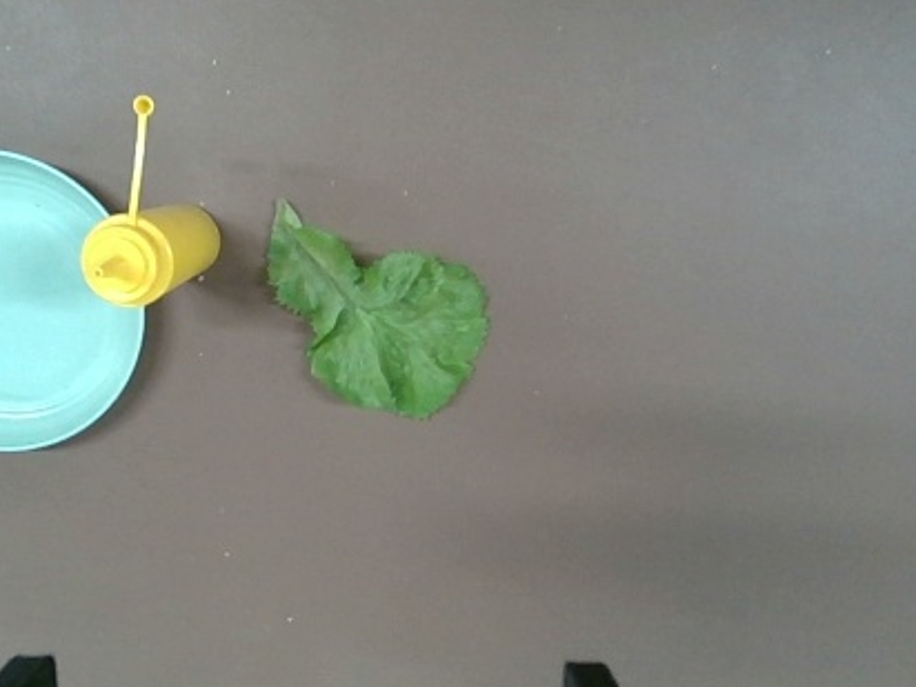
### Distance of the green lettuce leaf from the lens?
57.7 cm.

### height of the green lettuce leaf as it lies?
2.0 cm.

